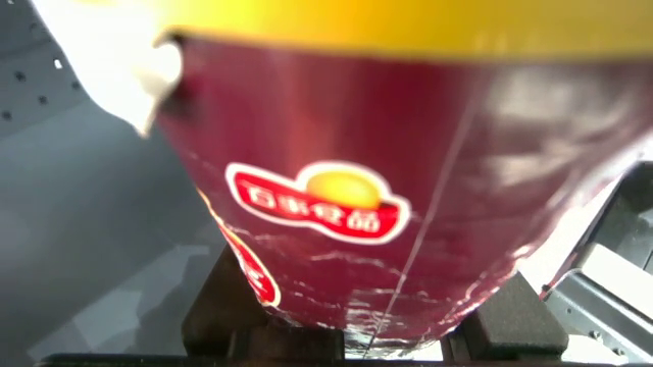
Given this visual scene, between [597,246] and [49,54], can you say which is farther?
[597,246]

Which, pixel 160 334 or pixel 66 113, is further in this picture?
pixel 66 113

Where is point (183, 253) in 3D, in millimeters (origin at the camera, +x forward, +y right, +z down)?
(227, -98, 45)

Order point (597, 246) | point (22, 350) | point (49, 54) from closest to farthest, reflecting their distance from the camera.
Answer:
point (22, 350) < point (49, 54) < point (597, 246)

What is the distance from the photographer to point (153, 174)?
0.25m

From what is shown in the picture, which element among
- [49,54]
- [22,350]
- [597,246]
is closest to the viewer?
[22,350]

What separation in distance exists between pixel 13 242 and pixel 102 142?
0.09 m

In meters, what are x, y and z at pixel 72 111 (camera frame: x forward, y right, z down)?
(0.263, -0.203, -0.061)

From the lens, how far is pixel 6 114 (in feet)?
0.79

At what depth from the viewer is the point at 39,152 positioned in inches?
9.57

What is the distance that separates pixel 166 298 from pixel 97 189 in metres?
0.10

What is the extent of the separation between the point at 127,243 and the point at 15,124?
12.9 cm

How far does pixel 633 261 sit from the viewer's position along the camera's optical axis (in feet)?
1.22

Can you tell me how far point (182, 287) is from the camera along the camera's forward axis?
21.7 centimetres

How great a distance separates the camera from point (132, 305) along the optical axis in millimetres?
208

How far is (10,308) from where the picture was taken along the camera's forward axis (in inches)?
7.78

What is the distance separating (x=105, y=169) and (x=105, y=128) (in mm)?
38

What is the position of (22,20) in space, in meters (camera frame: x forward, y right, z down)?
(0.211, -0.195, -0.107)

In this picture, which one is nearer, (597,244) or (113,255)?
(113,255)

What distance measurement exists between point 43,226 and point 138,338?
102 mm

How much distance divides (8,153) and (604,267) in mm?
564

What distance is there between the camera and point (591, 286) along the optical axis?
0.36m

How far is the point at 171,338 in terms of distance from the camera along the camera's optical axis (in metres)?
0.20
